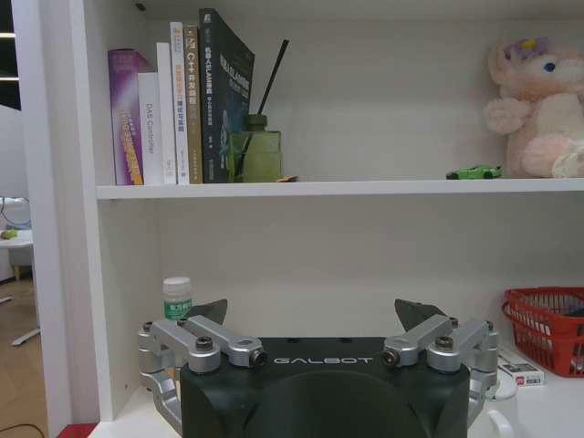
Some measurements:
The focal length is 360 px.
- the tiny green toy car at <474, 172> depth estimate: 55.0 cm
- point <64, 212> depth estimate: 73.4 cm
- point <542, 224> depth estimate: 75.7 cm
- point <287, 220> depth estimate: 74.0 cm
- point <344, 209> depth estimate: 74.2 cm
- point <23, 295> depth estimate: 383.5 cm
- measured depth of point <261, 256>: 74.5 cm
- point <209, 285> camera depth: 74.8 cm
